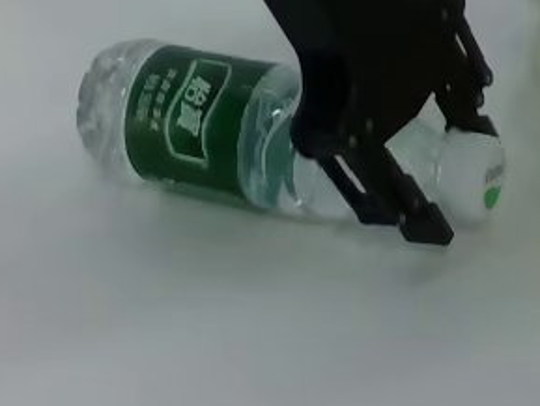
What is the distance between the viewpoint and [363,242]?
462 mm

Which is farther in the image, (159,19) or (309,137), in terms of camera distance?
(159,19)

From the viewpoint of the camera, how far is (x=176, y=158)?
1.534 feet

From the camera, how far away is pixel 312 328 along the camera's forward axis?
0.43 meters

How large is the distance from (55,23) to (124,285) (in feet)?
0.78

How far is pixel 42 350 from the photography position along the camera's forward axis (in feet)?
1.44

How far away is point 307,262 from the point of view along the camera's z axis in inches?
17.97

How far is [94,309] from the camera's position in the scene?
452 millimetres

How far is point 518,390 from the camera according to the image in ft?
1.28

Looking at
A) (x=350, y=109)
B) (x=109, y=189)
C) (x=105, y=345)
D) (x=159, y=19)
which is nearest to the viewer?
(x=350, y=109)

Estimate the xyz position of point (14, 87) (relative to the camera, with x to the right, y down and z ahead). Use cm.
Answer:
(-13.1, -6.0, 59.7)

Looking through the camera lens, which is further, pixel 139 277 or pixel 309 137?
pixel 139 277

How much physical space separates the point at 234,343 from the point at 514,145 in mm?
164

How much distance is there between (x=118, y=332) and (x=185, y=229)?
0.06m

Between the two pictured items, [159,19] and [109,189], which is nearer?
[109,189]

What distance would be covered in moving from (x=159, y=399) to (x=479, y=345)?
0.379ft

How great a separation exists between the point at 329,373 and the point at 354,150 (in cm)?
8.3

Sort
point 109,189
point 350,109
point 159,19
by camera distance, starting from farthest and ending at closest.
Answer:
point 159,19, point 109,189, point 350,109

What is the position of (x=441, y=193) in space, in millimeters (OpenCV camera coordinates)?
(66, -3, 431)

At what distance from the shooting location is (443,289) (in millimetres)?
433

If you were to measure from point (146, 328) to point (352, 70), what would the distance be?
0.447 ft

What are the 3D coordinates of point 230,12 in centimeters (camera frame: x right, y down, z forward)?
(-2.2, -10.7, 63.6)

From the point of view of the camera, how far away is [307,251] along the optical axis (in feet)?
1.51
